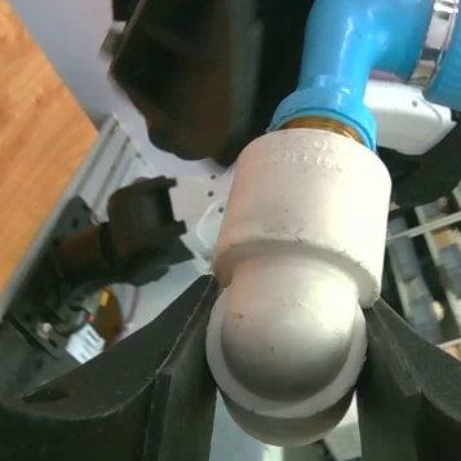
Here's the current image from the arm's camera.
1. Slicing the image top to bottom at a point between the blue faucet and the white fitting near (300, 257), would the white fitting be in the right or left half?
left
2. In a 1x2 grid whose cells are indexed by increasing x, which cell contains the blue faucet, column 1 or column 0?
column 1
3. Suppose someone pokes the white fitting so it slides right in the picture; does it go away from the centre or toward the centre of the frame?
away from the centre
